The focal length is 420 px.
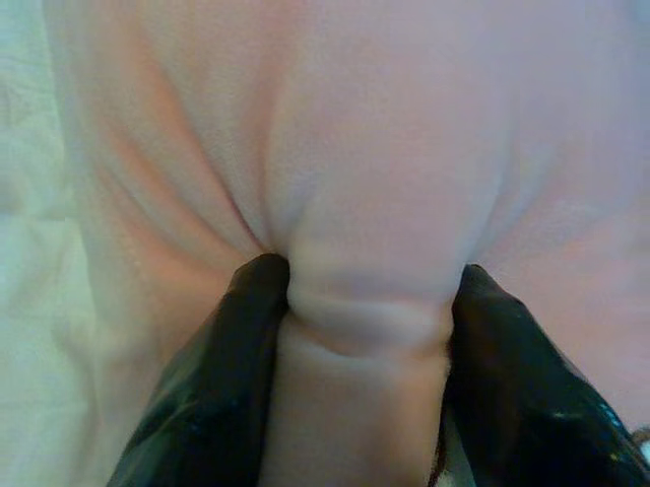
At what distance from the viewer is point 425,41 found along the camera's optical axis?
0.073 meters

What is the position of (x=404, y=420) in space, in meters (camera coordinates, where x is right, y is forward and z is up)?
(0.013, 0.070, -0.030)

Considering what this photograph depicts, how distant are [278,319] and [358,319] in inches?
0.58

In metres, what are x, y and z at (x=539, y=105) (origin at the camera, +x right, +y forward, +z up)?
(0.048, 0.092, 0.031)

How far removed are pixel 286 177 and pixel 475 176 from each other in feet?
0.114

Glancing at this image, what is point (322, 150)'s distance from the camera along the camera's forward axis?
0.073 metres

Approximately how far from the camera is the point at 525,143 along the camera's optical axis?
0.297ft

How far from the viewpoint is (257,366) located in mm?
62

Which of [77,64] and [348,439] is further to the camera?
[77,64]

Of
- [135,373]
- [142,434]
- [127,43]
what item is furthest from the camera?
[135,373]

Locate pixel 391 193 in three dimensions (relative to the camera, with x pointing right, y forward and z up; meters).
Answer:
(0.011, 0.070, 0.009)

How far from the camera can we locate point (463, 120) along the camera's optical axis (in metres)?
0.075

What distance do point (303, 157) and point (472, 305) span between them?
1.55 inches

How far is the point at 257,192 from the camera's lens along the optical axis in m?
0.085

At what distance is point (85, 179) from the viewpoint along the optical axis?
0.334 feet

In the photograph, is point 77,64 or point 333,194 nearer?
point 333,194

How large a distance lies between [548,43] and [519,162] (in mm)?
28

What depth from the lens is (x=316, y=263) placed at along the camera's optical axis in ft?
0.242

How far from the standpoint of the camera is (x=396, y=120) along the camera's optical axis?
0.071 m

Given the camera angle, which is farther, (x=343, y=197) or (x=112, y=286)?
(x=112, y=286)

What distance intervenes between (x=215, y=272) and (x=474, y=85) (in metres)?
0.069

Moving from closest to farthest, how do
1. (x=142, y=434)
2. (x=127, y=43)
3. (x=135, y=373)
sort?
(x=142, y=434), (x=127, y=43), (x=135, y=373)
